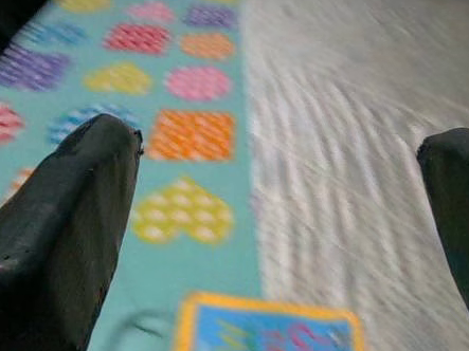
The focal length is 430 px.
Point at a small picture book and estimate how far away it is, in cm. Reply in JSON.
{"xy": [230, 337], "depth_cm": 40.7}
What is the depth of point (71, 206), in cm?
6.5
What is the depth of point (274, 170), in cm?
63.3
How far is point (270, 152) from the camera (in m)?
0.667
